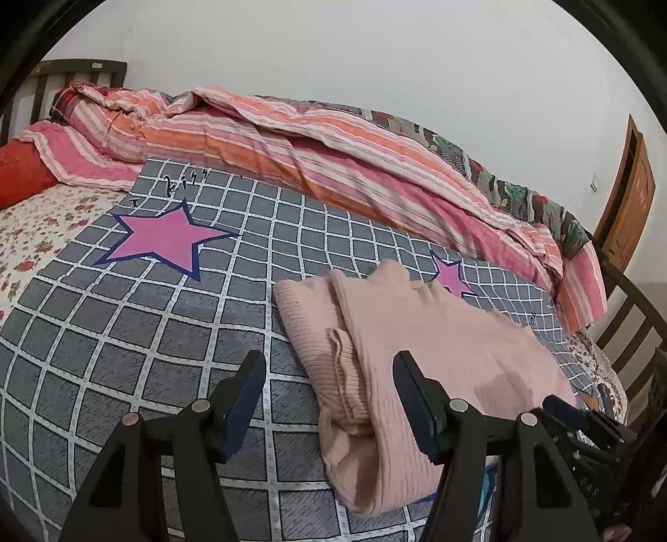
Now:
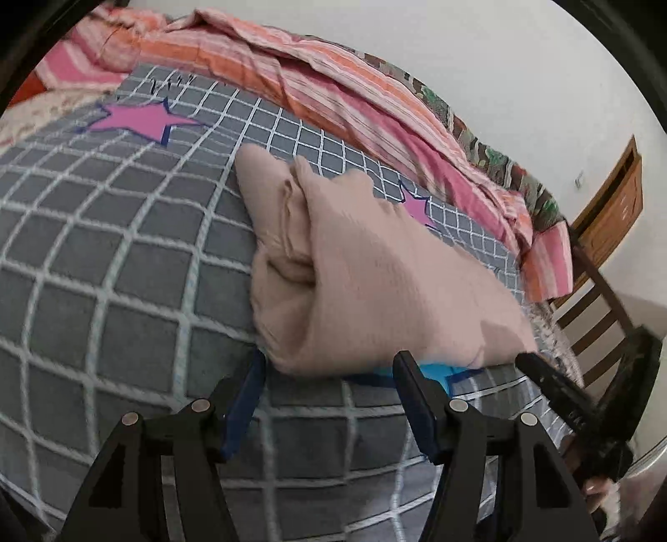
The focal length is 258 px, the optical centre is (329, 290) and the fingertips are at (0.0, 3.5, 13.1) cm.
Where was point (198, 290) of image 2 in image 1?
[277, 460]
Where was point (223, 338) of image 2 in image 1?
[305, 494]
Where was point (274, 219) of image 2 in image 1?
[330, 376]
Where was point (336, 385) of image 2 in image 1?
[399, 510]
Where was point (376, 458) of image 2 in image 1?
out of view
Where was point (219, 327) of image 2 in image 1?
[300, 486]
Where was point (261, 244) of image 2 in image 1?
[322, 405]
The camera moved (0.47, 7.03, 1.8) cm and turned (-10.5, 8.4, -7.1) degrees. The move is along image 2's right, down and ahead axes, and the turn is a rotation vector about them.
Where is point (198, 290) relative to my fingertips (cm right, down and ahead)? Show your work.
In image 1: (277, 460)
Lens distortion: too large to triangulate
Depth: about 11.5 cm
Right of the camera: about -6.5 cm
Down from the camera: about 0.0 cm
Offset = (right, down, depth) - fingertips = (-6.5, 0.0, 11.5) - (0.0, 3.5, 13.1) = (-6.5, -3.5, -1.6) cm
Is that point where the fingertips would close? no
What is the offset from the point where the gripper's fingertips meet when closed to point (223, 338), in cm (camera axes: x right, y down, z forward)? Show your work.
In image 1: (305, 494)
Lens distortion: too large to triangulate
Depth: about 11.1 cm
Right of the camera: about -4.9 cm
Down from the camera: about 2.2 cm
Offset = (right, down, depth) - fingertips = (-4.9, 2.2, 11.1) - (0.0, 3.5, 13.1) = (-4.9, -1.3, -2.0) cm
Is that point where the fingertips would close? maybe
